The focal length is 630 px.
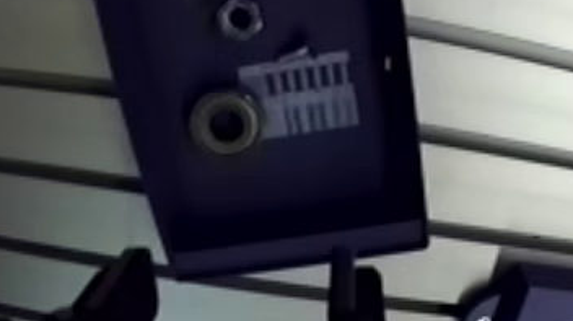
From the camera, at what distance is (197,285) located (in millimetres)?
339

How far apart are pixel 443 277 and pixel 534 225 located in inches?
2.24

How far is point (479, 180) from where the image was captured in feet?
0.992

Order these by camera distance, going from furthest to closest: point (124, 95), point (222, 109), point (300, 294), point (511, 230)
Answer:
point (300, 294) > point (511, 230) > point (222, 109) > point (124, 95)

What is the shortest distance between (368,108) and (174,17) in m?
0.098

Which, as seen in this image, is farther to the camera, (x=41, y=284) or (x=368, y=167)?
(x=41, y=284)

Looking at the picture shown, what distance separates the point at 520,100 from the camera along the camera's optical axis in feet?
0.933

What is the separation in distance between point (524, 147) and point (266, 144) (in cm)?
12.9

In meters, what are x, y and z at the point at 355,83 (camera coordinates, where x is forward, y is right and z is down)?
(0.281, 0.031, -0.035)

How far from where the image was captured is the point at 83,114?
30.3 centimetres

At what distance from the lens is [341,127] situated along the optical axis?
0.289 meters

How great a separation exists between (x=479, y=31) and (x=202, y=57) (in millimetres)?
128

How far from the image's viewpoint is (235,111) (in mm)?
287

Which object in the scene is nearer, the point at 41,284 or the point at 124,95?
the point at 124,95

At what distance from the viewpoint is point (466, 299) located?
330mm

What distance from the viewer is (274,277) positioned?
1.090ft

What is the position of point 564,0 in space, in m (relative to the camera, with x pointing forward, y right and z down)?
(0.263, 0.127, -0.076)

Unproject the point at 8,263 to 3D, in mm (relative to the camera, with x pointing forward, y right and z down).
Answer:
(343, -167, 58)

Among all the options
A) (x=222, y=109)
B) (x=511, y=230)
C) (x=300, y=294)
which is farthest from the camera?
(x=300, y=294)

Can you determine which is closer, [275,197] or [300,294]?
[275,197]

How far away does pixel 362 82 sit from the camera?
28.0cm

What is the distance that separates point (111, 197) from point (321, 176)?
0.112m

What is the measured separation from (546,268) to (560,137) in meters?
0.075
